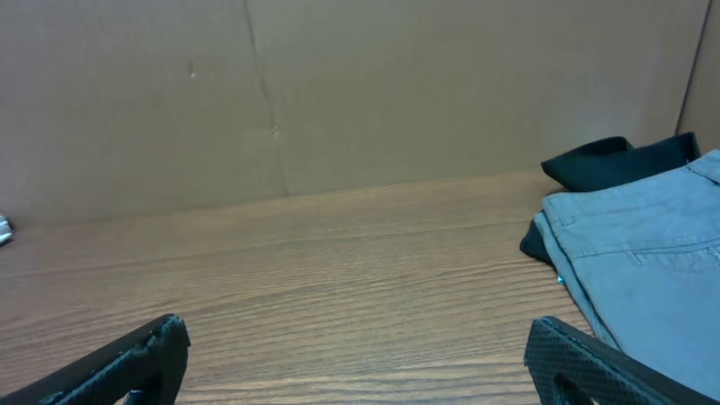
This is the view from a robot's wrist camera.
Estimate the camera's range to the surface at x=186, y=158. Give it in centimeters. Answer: 60.0 centimeters from the camera.
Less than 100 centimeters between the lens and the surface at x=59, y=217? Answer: yes
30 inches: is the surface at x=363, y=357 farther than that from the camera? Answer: no
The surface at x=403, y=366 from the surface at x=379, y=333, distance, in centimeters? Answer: roughly 4.2 centimeters
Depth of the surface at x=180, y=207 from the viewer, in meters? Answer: Roughly 0.641 meters from the viewpoint.
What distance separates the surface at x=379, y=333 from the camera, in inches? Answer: 13.2 inches, roughly.
